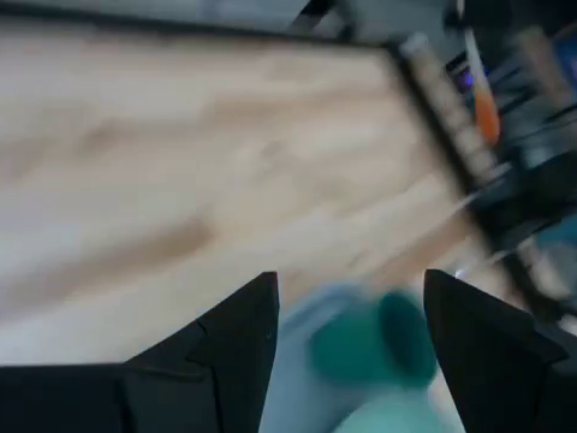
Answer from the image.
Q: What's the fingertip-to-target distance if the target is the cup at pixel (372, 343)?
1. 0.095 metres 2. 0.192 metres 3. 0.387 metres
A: 2
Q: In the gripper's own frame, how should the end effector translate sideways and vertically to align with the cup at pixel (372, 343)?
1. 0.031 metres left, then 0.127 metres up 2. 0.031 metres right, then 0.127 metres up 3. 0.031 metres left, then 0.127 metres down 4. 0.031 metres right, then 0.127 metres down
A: 4
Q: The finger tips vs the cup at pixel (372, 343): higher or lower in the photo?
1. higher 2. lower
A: 1
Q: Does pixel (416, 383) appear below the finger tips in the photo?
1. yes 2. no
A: 1
